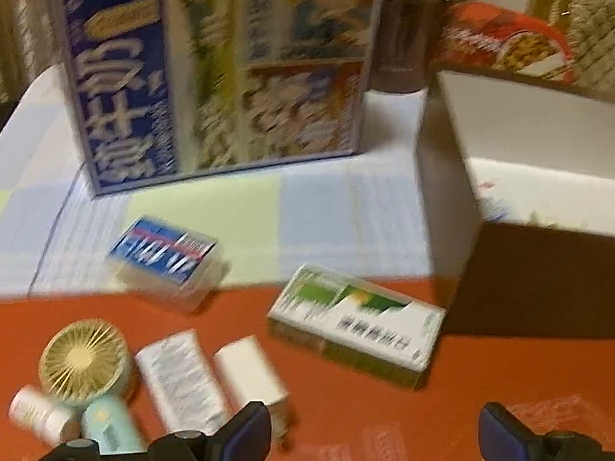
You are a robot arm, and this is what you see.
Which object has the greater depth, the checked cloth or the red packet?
the red packet
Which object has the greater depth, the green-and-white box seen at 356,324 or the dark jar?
the dark jar
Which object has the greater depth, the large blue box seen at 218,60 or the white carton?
the large blue box
